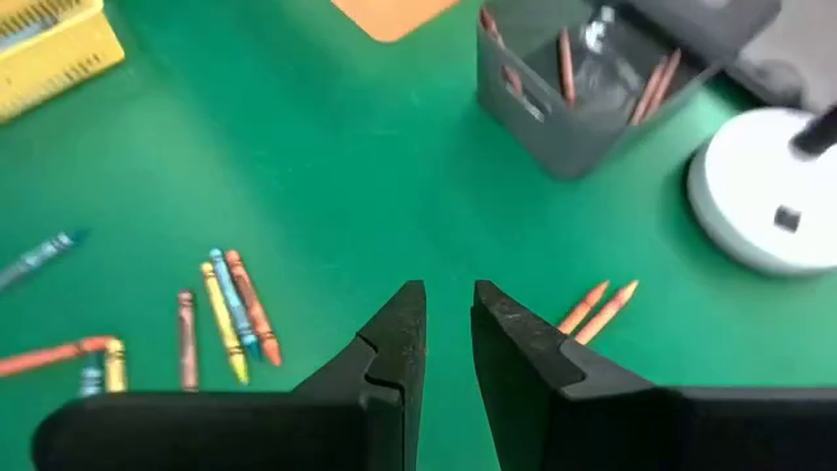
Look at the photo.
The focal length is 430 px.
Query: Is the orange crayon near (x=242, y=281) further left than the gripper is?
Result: Yes.
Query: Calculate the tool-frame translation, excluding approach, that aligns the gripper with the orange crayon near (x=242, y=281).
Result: Left by 136 mm / down by 85 mm.
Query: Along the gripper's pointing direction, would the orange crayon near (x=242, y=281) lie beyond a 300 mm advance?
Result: No.
